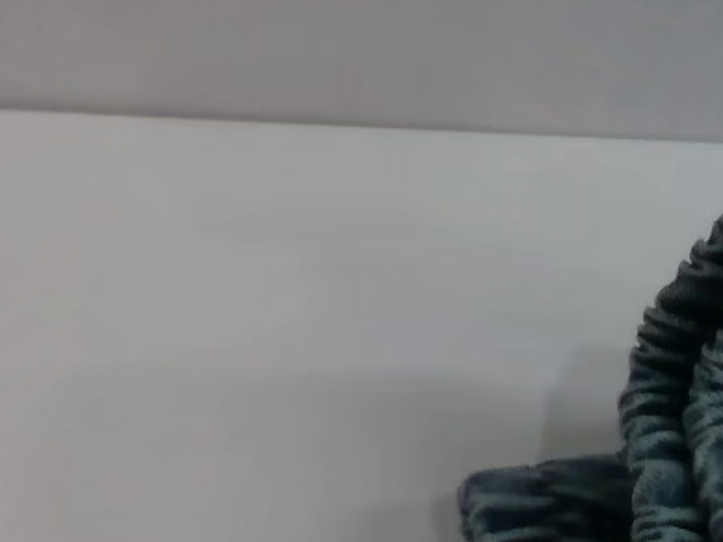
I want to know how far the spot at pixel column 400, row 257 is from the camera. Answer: 297 mm, roughly.
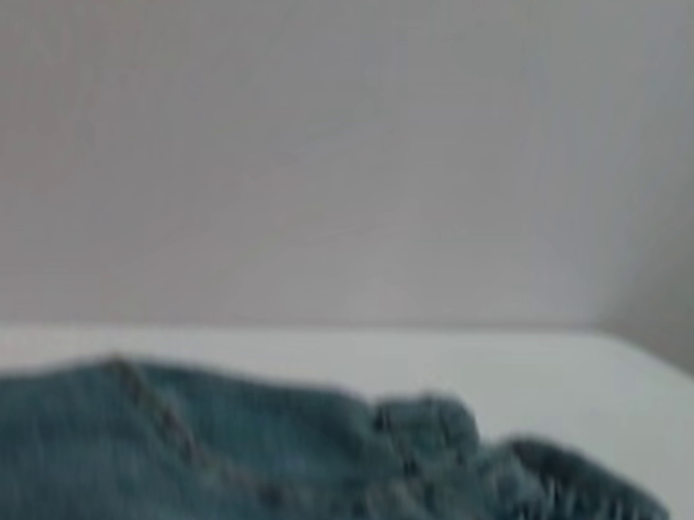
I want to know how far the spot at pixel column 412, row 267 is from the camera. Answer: 575 mm, roughly.
